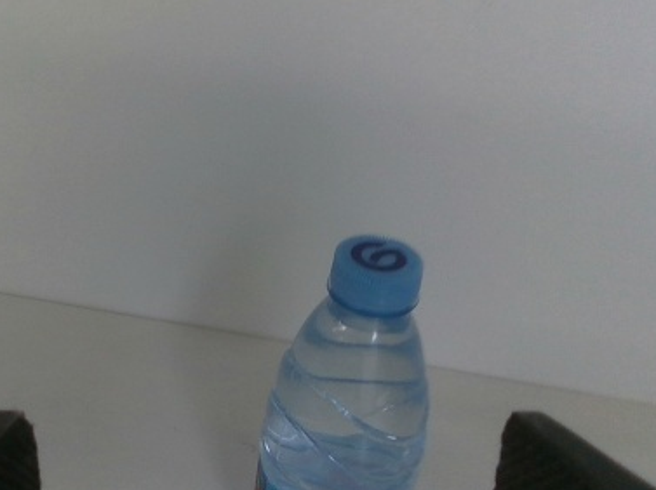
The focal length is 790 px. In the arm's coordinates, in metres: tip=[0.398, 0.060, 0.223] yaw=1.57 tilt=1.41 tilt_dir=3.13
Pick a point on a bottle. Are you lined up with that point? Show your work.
Bottle: pixel (348, 412)
Where the gripper would land, going straight down: below the picture
Offset right in the picture ≈ 0.049 m
Offset up in the picture ≈ 0.150 m
Picture right, in the arm's axes = (cos(yaw), sin(yaw)) = (cos(1.57), sin(1.57)) = (0.001, 1.000)
Picture up, in the arm's axes = (-sin(yaw), cos(yaw)) = (-1.000, 0.001)
Move = offset right × picture right + offset up × picture up = 0.049 × (0.001, 1.000) + 0.150 × (-1.000, 0.001) = (-0.150, 0.049) m
New position = tip + move = (0.398, 0.060) + (-0.150, 0.049) = (0.248, 0.109) m
Length of the move = √((-0.150)² + 0.049²) = 0.158 m
Lined up (within 0.02 m)? 0.158 ≥ 0.02, so no
